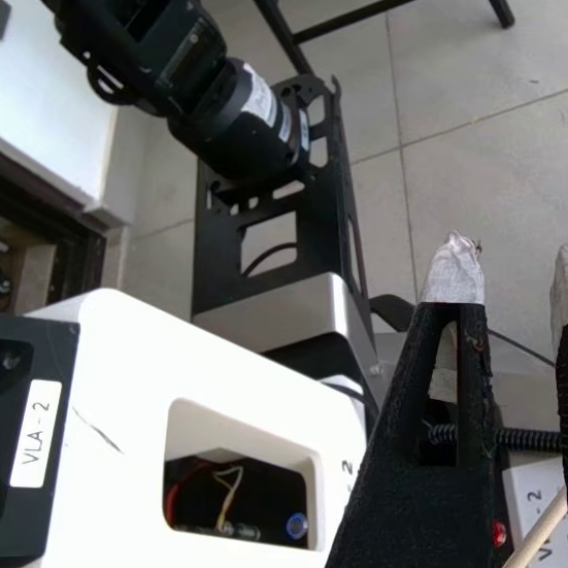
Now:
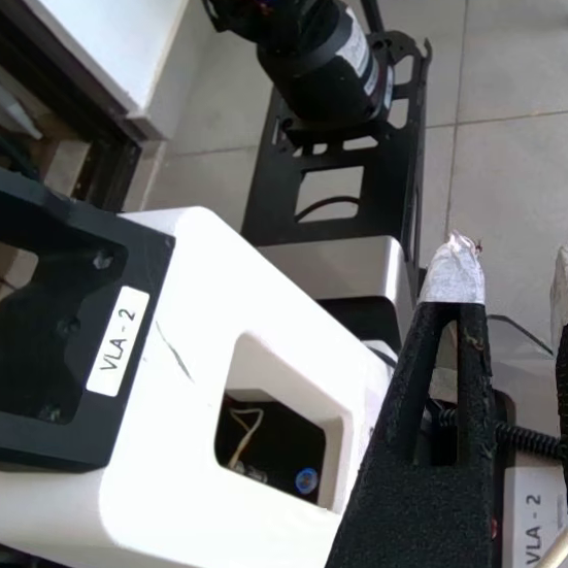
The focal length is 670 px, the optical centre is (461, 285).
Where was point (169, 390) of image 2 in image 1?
[102, 469]
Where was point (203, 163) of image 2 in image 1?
[167, 239]
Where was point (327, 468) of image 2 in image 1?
[310, 510]
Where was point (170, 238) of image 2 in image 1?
[74, 325]
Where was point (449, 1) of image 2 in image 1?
[371, 30]
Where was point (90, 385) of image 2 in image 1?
[13, 481]
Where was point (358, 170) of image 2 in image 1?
[291, 216]
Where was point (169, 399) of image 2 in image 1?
[104, 478]
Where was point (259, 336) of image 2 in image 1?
[194, 400]
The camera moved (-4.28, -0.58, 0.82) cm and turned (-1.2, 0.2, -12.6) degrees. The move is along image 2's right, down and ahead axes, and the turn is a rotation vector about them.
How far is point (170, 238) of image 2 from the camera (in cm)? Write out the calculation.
Match in image 1: (74, 325)
Lens distortion: small
Corrected for the turn = (74, 325) rotated by (1.2, -0.2, 12.6) degrees = (73, 225)
Shift in x = 73 - 170 = -97 px
Pixels from centre = 73 - 461 = -388 px
Depth = (focal length * move right - pixels from centre * move ahead) / shift = (670 * (-4.28) - (-388) * 0.82) / (-97) = (-2867.6 - (-318.16)) / (-97) = -2549.44 / (-97) = 26.3 cm
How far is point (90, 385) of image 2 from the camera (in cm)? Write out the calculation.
Match in image 1: (13, 481)
Lens distortion: too large to triangulate
Estimated depth ≈ 22.2 cm
